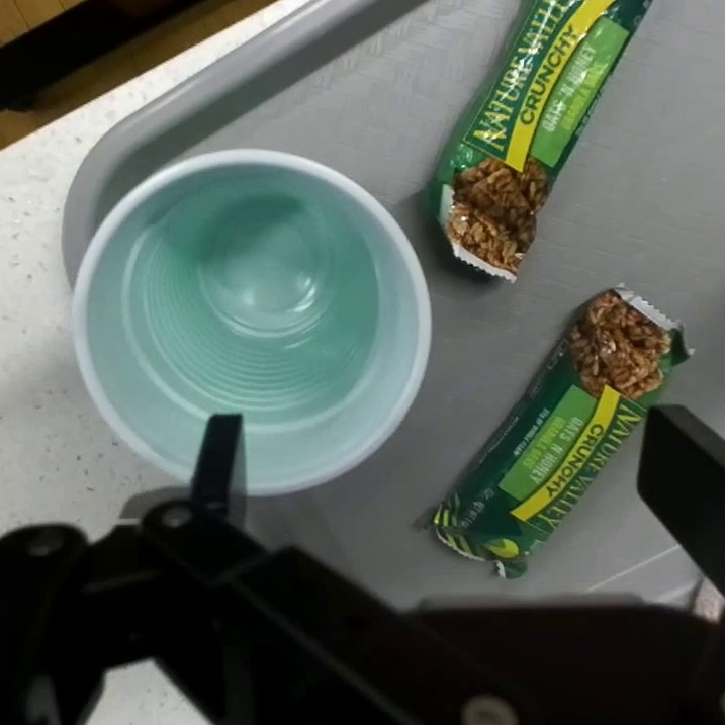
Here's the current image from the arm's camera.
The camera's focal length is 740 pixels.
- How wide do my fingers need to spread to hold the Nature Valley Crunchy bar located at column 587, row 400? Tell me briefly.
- About 4.2 cm, judging by the image.
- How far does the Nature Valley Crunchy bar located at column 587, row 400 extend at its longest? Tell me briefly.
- close to 13.2 cm
